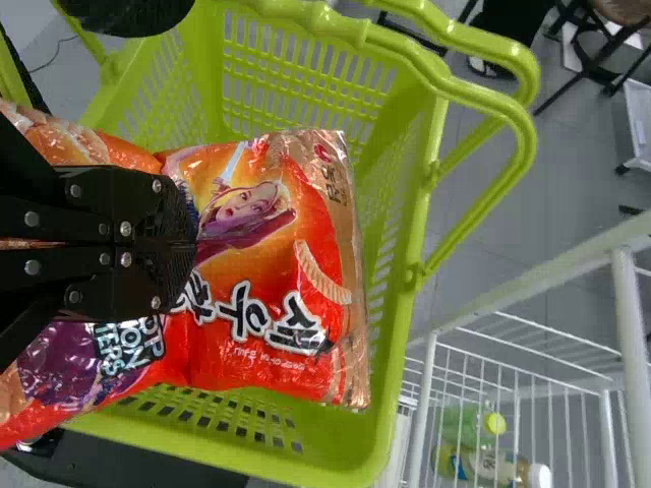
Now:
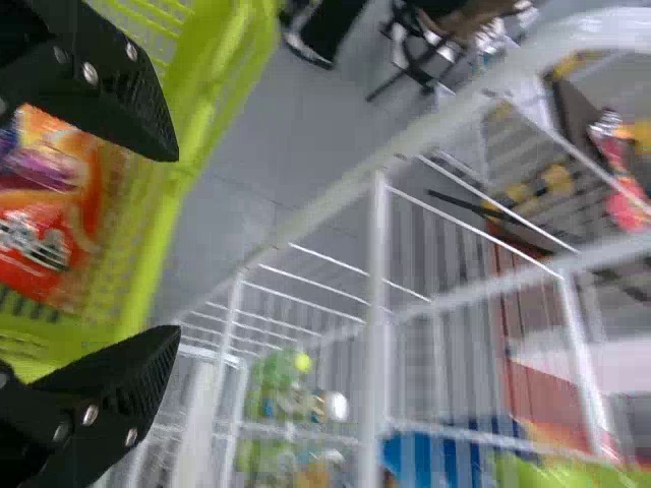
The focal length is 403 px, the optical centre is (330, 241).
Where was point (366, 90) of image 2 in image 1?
[534, 104]
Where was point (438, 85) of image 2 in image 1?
[627, 82]
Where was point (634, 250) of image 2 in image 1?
out of view
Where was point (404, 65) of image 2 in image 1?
[578, 68]
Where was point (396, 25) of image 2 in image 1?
[565, 25]
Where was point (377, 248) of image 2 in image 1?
[638, 348]
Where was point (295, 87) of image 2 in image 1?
[455, 113]
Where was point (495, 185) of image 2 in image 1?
out of view
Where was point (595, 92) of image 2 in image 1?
out of view
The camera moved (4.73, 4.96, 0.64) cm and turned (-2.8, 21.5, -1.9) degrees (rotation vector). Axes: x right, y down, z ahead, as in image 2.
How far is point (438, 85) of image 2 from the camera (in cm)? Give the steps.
Same point in image 1: (627, 82)
Lens distortion: small
With the camera's turn undone = (627, 82) rotated by (2.8, -21.5, 1.9) degrees = (444, 94)
Shift in y = 94 − 85 = 9 px, too small to triangulate
Depth ≈ 222.9 cm
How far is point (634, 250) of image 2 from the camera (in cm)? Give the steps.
Same point in image 1: out of view, so can't triangulate
Depth ≈ 36.9 cm
